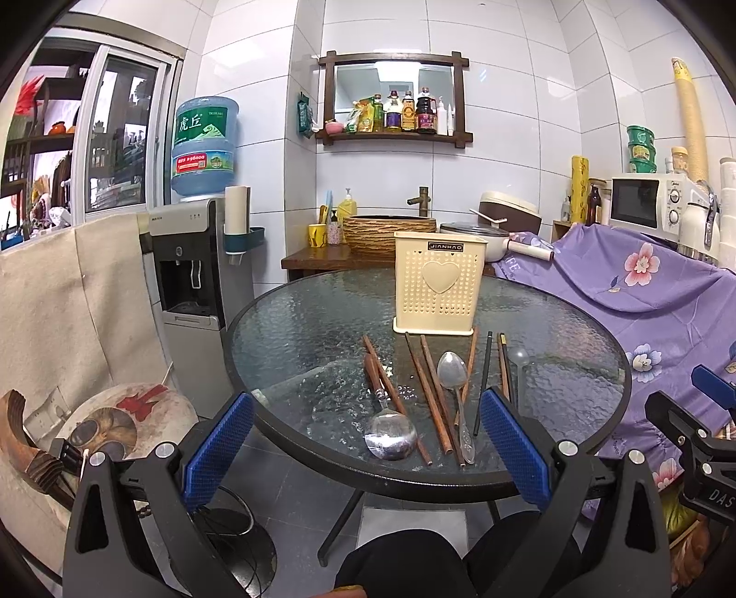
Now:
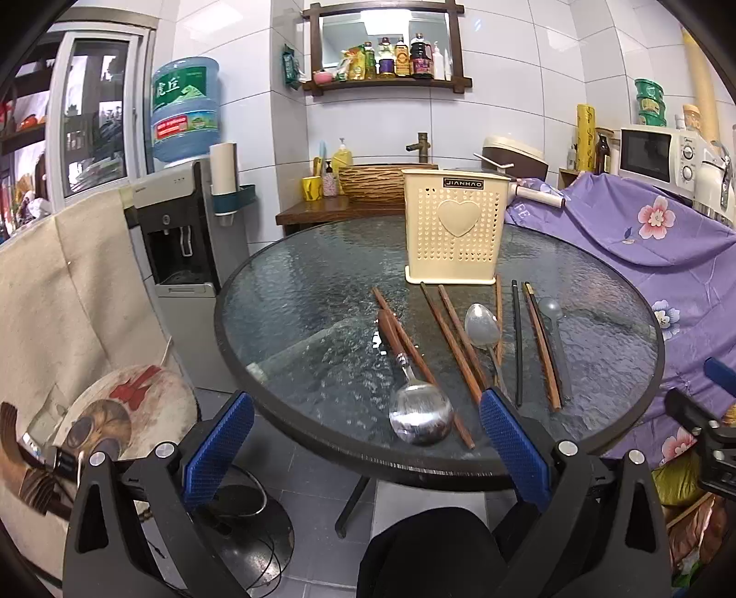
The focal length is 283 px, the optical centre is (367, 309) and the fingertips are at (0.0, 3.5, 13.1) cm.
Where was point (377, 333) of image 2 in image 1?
[363, 373]
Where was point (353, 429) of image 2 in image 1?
[336, 444]
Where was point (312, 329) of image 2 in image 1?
[309, 366]
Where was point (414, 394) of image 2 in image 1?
[386, 420]
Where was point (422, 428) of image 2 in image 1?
[390, 448]
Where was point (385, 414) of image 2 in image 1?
[362, 435]
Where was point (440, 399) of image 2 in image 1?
[407, 427]
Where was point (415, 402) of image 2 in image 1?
[385, 426]
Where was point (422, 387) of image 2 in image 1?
[393, 416]
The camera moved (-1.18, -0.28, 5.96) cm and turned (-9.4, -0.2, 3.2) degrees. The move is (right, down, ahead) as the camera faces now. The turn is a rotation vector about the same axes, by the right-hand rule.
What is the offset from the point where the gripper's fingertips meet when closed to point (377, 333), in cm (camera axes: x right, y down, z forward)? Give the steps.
Match in image 1: (363, 373)
Lens distortion: small
With the camera's turn undone = (363, 373) rotated by (9.4, 0.2, -3.2) degrees = (366, 326)
Parallax in x = 366 - 377 = -11 px
Pixels from centre = 366 - 367 = -1 px
Depth = (focal length · move right - pixels from centre · move ahead) / parallax = (283 · (-1.18) - (-1) · 5.96) / (-11) = (-333.94 - (-5.96)) / (-11) = -327.98 / (-11) = 29.8 cm
Right of the camera = (x - centre x) · depth / focal length = (377 - 367) · 29.8 / 283 = 1.1 cm
Down from the camera = (y - centre y) · depth / focal length = (333 - 309) · 29.8 / 283 = 2.5 cm
Offset = (right, down, depth) - fingertips = (1.1, 2.5, 29.8) - (0.0, 3.5, 13.1) = (1.1, -1.0, 16.7) cm
Would closing now pinch that exact spot? no
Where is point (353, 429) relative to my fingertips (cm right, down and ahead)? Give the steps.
Match in image 1: (336, 444)
Lens distortion: too large to triangulate
Estimated depth ≈ 19.5 cm
Right of the camera ≈ -1.0 cm
Down from the camera ≈ 8.8 cm
Offset = (right, down, depth) - fingertips = (-1.0, 8.8, 19.5) - (0.0, 3.5, 13.1) = (-1.0, 5.3, 6.4) cm
Would closing now pinch that exact spot? no
